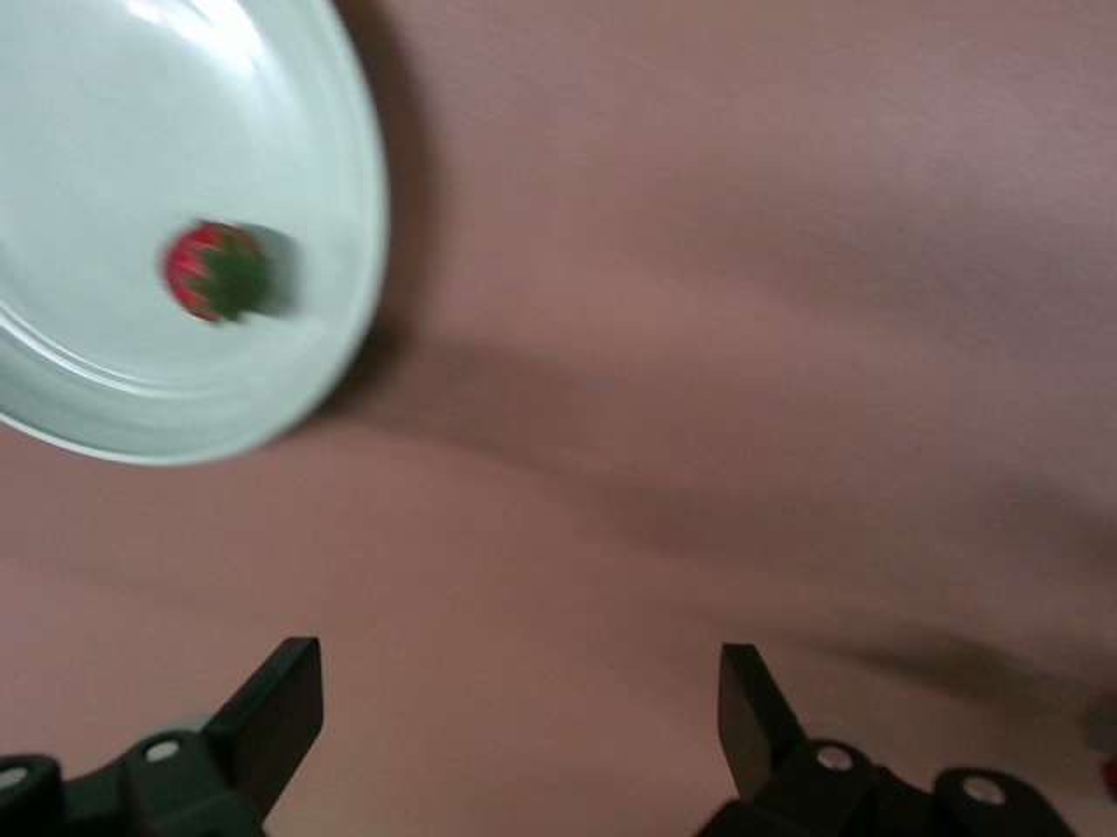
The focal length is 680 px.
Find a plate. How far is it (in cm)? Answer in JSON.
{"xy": [157, 114], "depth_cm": 21.1}
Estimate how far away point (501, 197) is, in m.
0.22
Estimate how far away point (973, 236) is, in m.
0.21
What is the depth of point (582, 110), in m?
0.20
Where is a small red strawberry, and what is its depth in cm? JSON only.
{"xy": [215, 265], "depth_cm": 21.0}
